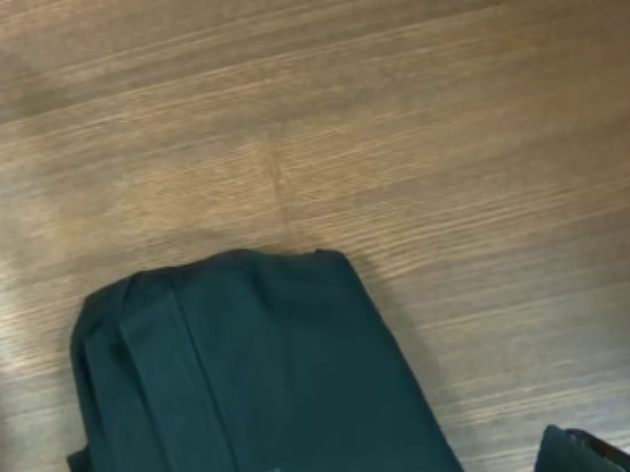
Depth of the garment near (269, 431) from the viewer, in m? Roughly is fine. 0.31
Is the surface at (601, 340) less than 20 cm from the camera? nope
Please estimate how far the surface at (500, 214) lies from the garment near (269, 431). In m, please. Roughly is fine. 0.18
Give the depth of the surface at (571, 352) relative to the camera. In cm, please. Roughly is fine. 37
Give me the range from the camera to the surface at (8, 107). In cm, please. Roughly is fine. 37
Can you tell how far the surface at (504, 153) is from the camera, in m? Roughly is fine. 0.38
